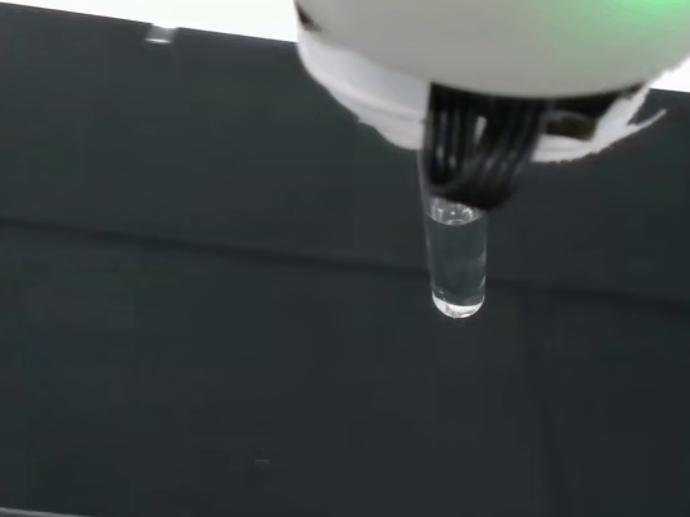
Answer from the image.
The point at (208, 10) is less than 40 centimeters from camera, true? No
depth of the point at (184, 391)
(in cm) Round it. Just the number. 50
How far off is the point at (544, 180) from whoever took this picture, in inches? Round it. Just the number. 28
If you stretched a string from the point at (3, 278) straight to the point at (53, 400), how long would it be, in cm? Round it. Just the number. 12
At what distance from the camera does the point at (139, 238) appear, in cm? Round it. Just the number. 60
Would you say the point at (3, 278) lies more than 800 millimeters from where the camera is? No
